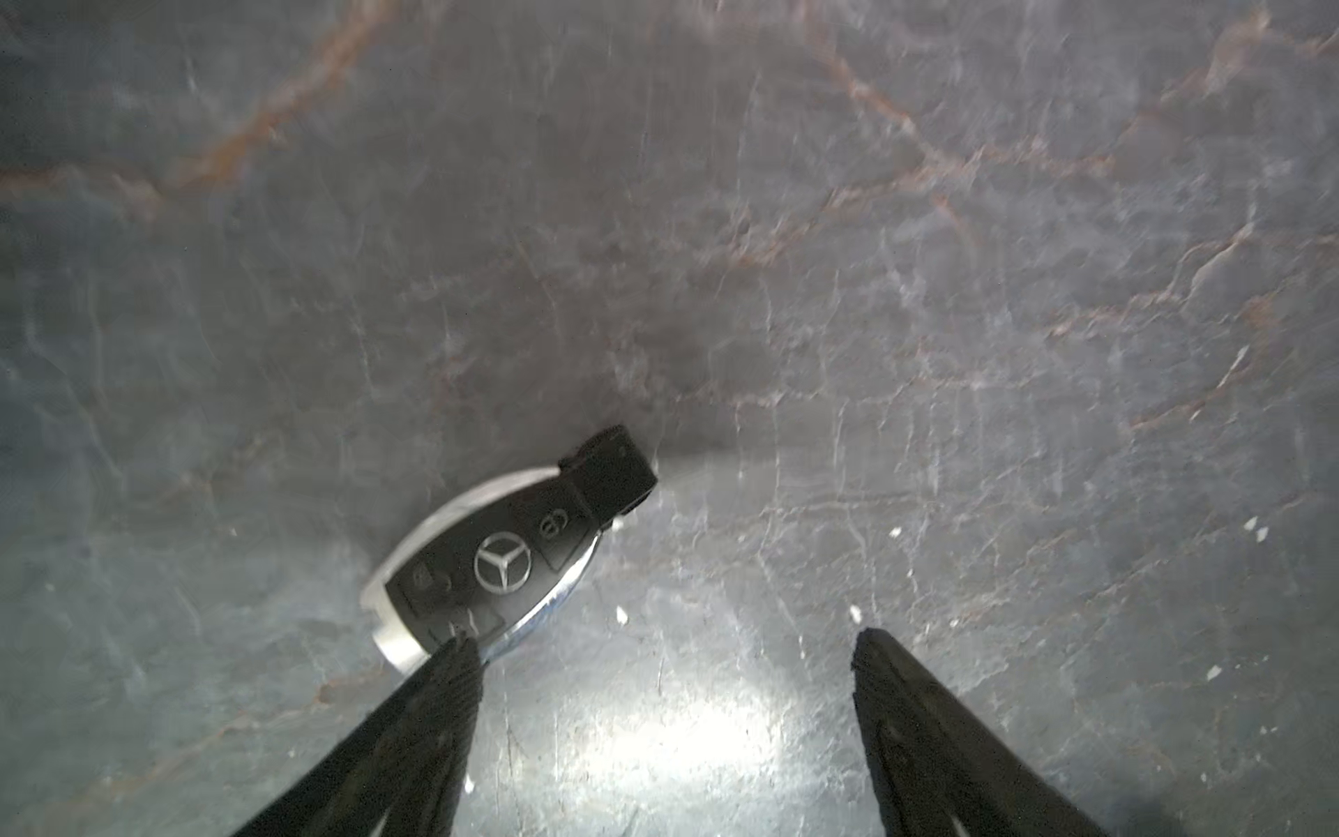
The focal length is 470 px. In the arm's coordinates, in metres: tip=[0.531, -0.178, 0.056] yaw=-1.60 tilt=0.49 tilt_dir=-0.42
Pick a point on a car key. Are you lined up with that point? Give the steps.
Car key: pixel (500, 559)
Spot straight below the gripper: (644, 598)
Offset right in the picture ≈ -0.035 m
Offset up in the picture ≈ 0.016 m
Picture right, in the arm's axes = (cos(yaw), sin(yaw)) = (cos(-1.60), sin(-1.60)) = (-0.029, -1.000)
Picture up, in the arm's axes = (-sin(yaw), cos(yaw)) = (1.000, -0.029)
Move = offset right * picture right + offset up * picture up = -0.035 * (-0.029, -1.000) + 0.016 * (1.000, -0.029) = (0.017, 0.035) m
New position = tip + move = (0.531, -0.178) + (0.017, 0.035) = (0.548, -0.143) m
Distance to move = sqrt(0.017^2 + 0.035^2) = 0.039 m
Lined up (within 0.02 m)? 0.039 >= 0.02, so no
